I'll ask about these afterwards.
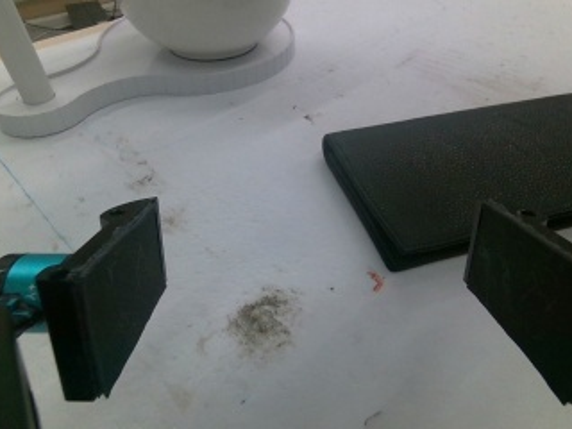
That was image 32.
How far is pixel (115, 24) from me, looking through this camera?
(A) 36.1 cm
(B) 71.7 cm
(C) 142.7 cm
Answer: (A)
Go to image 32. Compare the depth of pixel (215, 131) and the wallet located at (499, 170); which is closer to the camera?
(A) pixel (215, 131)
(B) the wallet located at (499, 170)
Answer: (B)
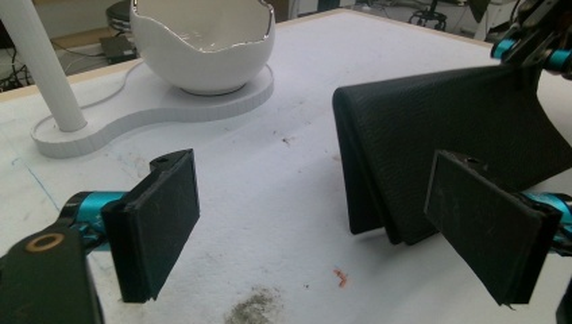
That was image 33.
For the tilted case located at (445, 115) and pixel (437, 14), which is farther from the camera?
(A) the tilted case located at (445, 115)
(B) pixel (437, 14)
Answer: (B)
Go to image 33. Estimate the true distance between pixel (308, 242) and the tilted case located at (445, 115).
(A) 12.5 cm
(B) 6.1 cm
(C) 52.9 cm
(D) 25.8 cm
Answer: (A)
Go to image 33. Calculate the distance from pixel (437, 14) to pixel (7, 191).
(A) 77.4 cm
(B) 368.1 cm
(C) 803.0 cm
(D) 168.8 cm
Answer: (B)
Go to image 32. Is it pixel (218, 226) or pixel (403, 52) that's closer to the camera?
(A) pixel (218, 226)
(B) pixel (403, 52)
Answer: (A)
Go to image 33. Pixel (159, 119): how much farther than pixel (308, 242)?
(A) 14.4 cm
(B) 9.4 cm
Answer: (B)
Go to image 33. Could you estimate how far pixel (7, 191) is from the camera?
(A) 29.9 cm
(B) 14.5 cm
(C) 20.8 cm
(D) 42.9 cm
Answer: (C)
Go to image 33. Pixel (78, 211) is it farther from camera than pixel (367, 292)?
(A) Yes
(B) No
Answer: (B)
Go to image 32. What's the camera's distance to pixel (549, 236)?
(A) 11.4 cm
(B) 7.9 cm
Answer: (B)
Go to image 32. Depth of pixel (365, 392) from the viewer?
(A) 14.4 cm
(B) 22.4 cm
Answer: (A)
